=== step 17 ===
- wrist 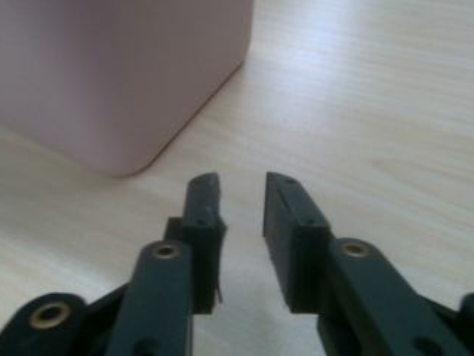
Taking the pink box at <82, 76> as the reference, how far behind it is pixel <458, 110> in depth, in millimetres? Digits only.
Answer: 84
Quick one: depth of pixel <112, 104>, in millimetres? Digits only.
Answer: 125
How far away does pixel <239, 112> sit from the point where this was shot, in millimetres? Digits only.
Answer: 189
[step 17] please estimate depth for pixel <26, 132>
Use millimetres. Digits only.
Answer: 167
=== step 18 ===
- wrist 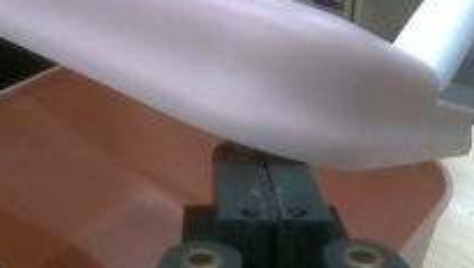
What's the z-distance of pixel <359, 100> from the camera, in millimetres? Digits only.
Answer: 79
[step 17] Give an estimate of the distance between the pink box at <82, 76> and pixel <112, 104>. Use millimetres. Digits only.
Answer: 17
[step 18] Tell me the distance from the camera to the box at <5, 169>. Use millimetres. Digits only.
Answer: 282
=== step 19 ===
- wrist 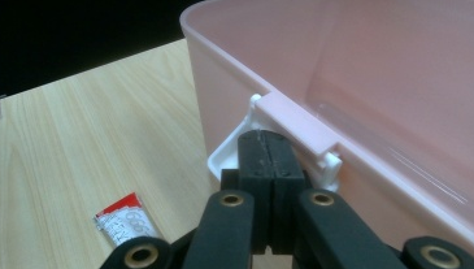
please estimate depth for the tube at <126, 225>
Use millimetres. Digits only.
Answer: 192
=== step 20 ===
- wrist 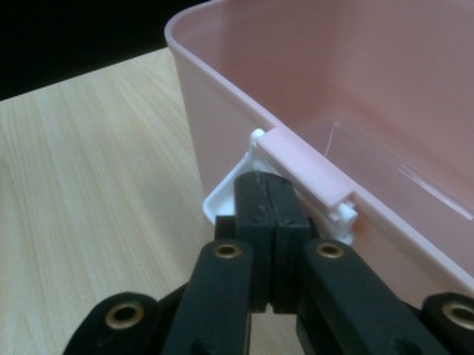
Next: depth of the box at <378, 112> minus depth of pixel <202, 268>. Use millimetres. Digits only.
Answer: 198
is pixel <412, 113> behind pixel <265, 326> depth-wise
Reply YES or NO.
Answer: YES
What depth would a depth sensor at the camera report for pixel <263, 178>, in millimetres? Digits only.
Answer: 92
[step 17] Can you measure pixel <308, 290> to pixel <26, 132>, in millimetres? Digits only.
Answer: 167
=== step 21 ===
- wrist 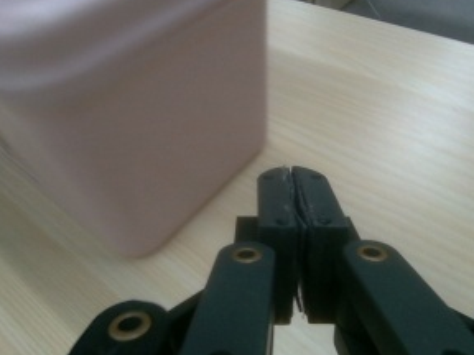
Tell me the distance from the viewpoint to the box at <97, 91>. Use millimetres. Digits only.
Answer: 139
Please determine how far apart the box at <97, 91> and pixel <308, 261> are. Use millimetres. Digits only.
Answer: 107
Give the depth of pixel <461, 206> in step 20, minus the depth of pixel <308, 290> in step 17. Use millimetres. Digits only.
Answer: 148
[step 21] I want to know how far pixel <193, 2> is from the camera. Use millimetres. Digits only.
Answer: 159
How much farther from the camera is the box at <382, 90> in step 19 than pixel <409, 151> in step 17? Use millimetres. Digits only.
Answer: 68
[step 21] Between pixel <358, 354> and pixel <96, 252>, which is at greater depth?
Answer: pixel <96, 252>
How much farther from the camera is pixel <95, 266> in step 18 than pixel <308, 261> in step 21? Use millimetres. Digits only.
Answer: 252
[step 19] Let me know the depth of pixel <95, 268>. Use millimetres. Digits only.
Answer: 184
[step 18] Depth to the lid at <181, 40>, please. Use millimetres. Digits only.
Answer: 79
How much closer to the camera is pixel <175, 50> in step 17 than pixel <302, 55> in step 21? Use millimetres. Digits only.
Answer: 225
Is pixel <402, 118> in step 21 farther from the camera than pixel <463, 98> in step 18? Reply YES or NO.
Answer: NO
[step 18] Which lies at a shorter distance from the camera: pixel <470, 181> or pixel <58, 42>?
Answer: pixel <58, 42>
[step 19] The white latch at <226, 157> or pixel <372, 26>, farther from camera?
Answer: pixel <372, 26>
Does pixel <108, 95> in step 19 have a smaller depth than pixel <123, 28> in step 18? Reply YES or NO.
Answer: NO
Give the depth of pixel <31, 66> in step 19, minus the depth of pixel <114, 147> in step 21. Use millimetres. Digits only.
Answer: 198
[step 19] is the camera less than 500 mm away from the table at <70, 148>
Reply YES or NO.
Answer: YES
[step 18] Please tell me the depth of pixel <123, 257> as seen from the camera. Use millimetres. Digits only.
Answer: 333
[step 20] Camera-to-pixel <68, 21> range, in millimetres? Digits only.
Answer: 359
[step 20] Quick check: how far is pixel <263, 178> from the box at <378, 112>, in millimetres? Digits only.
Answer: 207
